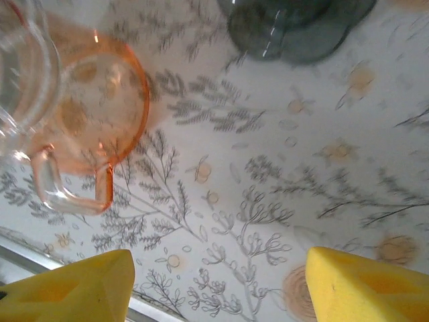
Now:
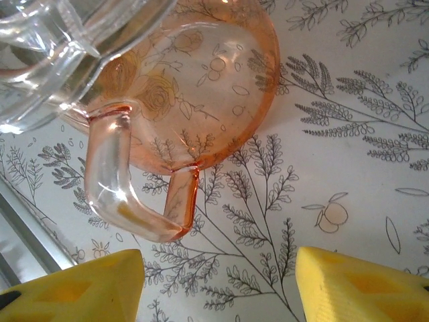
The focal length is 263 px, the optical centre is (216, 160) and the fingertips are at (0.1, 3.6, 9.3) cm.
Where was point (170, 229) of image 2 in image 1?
[98, 205]
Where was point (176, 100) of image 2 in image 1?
[88, 119]
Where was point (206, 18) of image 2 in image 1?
[94, 51]
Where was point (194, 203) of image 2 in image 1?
[112, 188]
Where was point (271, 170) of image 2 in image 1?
[163, 152]
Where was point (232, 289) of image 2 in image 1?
[157, 233]
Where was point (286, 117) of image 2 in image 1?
[164, 115]
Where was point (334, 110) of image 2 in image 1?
[190, 105]
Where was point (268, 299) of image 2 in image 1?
[179, 231]
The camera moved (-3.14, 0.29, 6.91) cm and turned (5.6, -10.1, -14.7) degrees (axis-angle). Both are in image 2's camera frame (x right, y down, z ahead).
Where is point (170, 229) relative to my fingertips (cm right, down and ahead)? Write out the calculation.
In image 1: (98, 205)
Lens distortion: small
Corrected for the turn = (98, 205) rotated by (-5.6, 10.1, 14.7) degrees = (138, 204)
Shift in x = 138 - 170 = -32 px
Pixels from centre = 138 - 216 = -78 px
Depth = (focal length * move right - pixels from centre * move ahead) / shift = (263 * (-3.14) - (-78) * 6.91) / (-32) = (-825.82 - (-538.98)) / (-32) = -286.84 / (-32) = 9.0 cm
Right of the camera = (x - centre x) * depth / focal length = (170 - 216) * 9.0 / 263 = -1.6 cm
Down from the camera = (y - centre y) * depth / focal length = (229 - 160) * 9.0 / 263 = 2.4 cm
Offset = (right, down, depth) - fingertips = (-1.6, 2.4, 9.0) - (0.1, 3.6, 9.3) = (-1.7, -1.2, -0.3) cm
Between the fingers? maybe
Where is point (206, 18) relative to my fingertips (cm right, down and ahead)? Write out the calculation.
In image 1: (94, 51)
Lens distortion: small
Corrected for the turn = (94, 51) rotated by (-5.6, 10.1, 14.7) degrees = (175, 66)
Shift in y = 66 - 18 = 48 px
Pixels from centre = 66 - 160 = -94 px
Depth = (focal length * move down - pixels from centre * move ahead) / shift = (263 * 0.29 - (-94) * 6.91) / 48 = (76.27 - (-649.54)) / 48 = 725.81 / 48 = 15.1 cm
Right of the camera = (x - centre x) * depth / focal length = (206 - 216) * 15.1 / 263 = -0.6 cm
Down from the camera = (y - centre y) * depth / focal length = (18 - 160) * 15.1 / 263 = -8.2 cm
Offset = (right, down, depth) - fingertips = (-0.6, -8.2, 15.1) - (0.1, 3.6, 9.3) = (-0.7, -11.8, 5.8) cm
Between the fingers? no
